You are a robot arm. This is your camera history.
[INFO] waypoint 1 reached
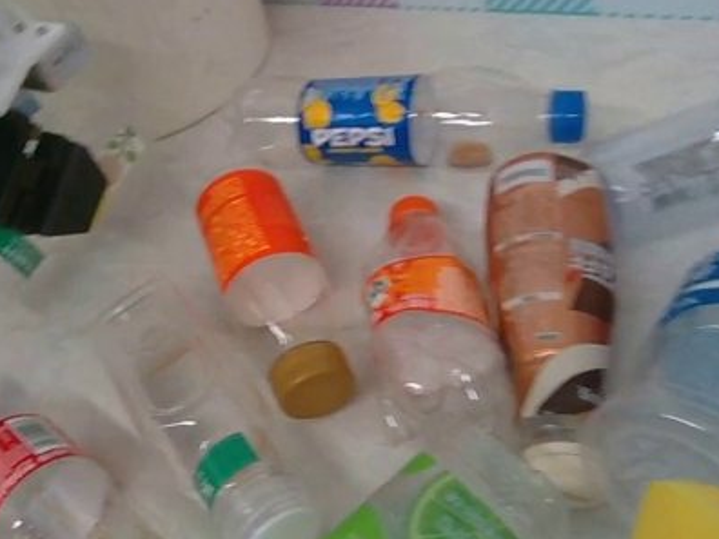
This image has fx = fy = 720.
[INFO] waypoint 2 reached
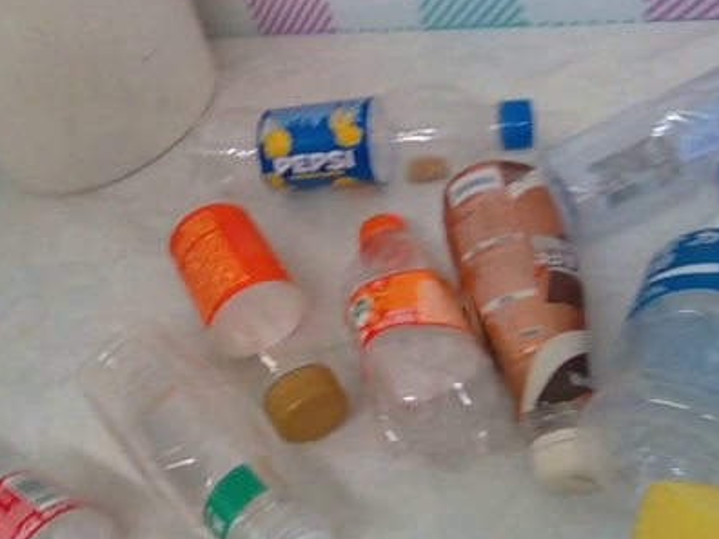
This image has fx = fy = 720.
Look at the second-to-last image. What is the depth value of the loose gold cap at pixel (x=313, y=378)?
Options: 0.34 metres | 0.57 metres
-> 0.34 metres
